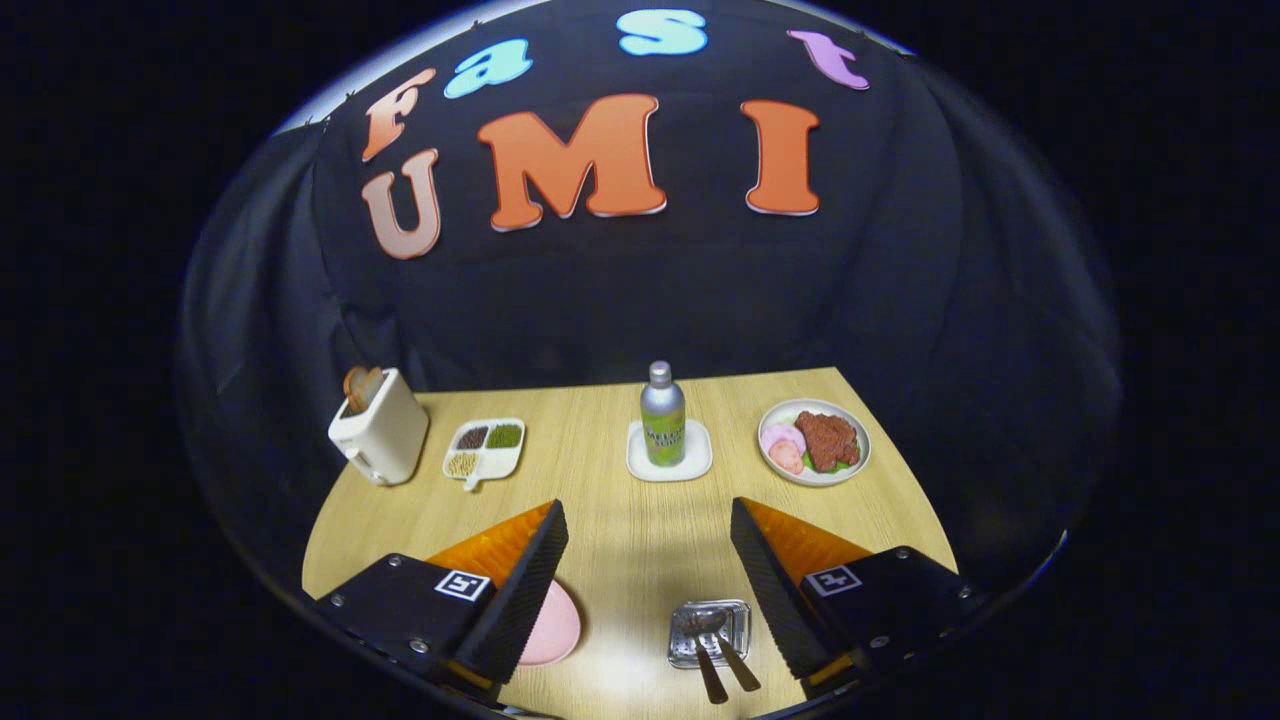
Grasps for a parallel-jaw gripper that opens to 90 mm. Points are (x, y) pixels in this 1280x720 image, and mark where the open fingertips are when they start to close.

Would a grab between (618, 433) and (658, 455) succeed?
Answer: No

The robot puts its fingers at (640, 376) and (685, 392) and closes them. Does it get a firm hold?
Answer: Yes

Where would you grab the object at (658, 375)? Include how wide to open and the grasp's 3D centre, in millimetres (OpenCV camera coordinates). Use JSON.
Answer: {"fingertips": [[639, 381], [680, 379]], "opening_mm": 54, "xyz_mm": [16, 10, 432]}

